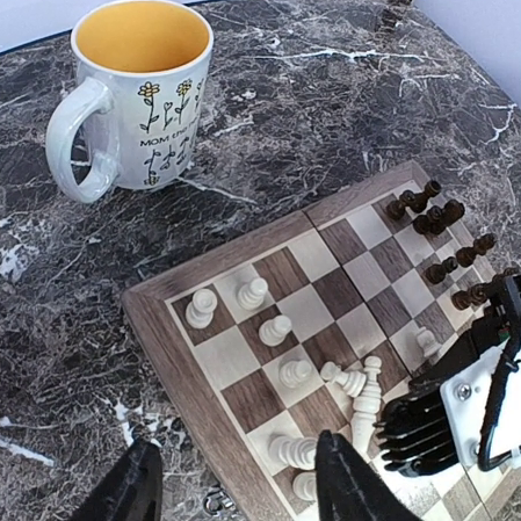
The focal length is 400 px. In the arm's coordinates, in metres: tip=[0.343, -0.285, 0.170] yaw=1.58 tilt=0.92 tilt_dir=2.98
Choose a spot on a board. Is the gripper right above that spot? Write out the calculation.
Board: pixel (341, 266)
Spot straight below the gripper: (186, 445)
Gap right in the image ≈ 0.104 m
Gap up in the image ≈ 0.119 m
Image right, in the arm's axes = (cos(yaw), sin(yaw)) = (cos(1.58), sin(1.58)) = (-0.009, 1.000)
Image up, in the arm's axes = (-sin(yaw), cos(yaw)) = (-1.000, -0.009)
Move = gap right * image right + gap up * image up = 0.104 * (-0.009, 1.000) + 0.119 * (-1.000, -0.009) = (-0.120, 0.103) m
Target = tip + move = (0.343, -0.285) + (-0.120, 0.103) = (0.223, -0.182) m
Length of the move = sqrt((-0.120)^2 + 0.103^2) = 0.158 m
Lined up (within 0.02 m)? 0.158 >= 0.02, so no
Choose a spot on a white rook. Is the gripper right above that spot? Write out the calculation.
White rook: pixel (200, 311)
Spot straight below the gripper: (186, 445)
Gap right in the image ≈ 0.003 m
Gap up in the image ≈ 0.077 m
Image right, in the arm's axes = (cos(yaw), sin(yaw)) = (cos(1.58), sin(1.58)) = (-0.009, 1.000)
Image up, in the arm's axes = (-sin(yaw), cos(yaw)) = (-1.000, -0.009)
Move = gap right * image right + gap up * image up = 0.003 * (-0.009, 1.000) + 0.077 * (-1.000, -0.009) = (-0.077, 0.002) m
Target = tip + move = (0.343, -0.285) + (-0.077, 0.002) = (0.266, -0.283) m
Length of the move = sqrt((-0.077)^2 + 0.002^2) = 0.077 m
Lined up (within 0.02 m)? 0.077 >= 0.02, so no
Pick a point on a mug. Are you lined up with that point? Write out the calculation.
Mug: pixel (143, 50)
Spot straight below the gripper: (186, 445)
Gap right in the image ≈ -0.050 m
Gap up in the image ≈ 0.246 m
Image right, in the arm's axes = (cos(yaw), sin(yaw)) = (cos(1.58), sin(1.58)) = (-0.009, 1.000)
Image up, in the arm's axes = (-sin(yaw), cos(yaw)) = (-1.000, -0.009)
Move = gap right * image right + gap up * image up = -0.050 * (-0.009, 1.000) + 0.246 * (-1.000, -0.009) = (-0.246, -0.052) m
Target = tip + move = (0.343, -0.285) + (-0.246, -0.052) = (0.097, -0.337) m
Length of the move = sqrt((-0.246)^2 + (-0.052)^2) = 0.251 m
Lined up (within 0.02 m)? 0.251 >= 0.02, so no
